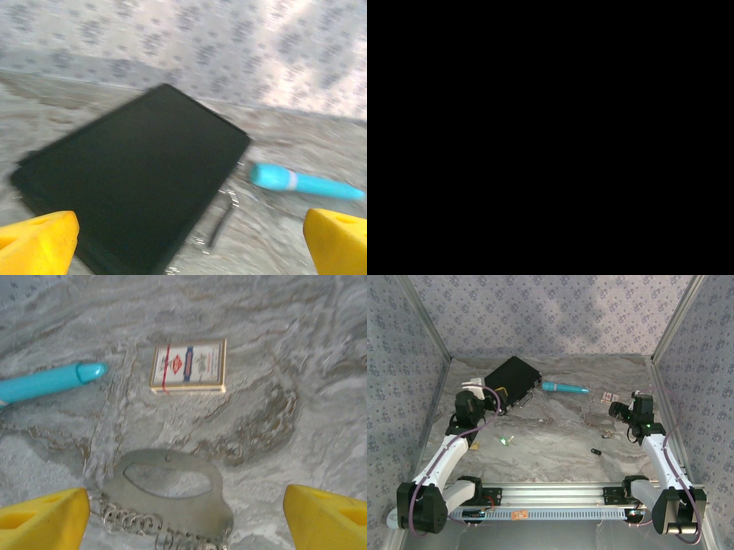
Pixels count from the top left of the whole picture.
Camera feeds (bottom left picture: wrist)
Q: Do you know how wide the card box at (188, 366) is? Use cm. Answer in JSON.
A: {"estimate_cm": 8.6}
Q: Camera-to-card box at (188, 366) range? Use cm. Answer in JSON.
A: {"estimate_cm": 25.9}
